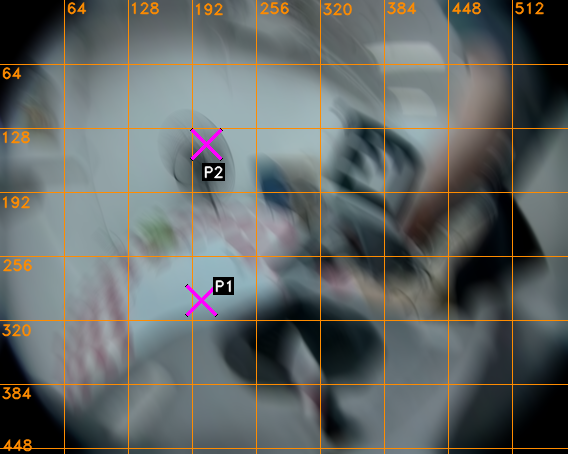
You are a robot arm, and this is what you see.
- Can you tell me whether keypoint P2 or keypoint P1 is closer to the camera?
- Keypoint P1
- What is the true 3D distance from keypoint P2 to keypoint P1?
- 59.4 in
